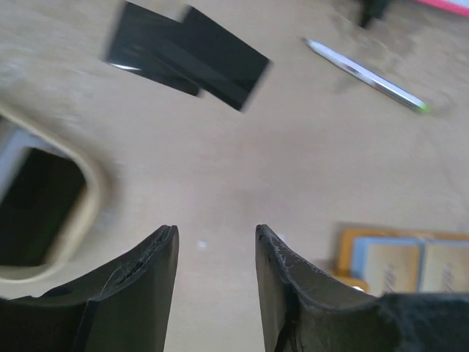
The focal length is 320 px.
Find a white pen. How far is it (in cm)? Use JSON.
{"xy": [386, 87], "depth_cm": 28.5}
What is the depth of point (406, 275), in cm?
28.8
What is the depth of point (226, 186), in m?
0.27
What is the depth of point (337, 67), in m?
0.28
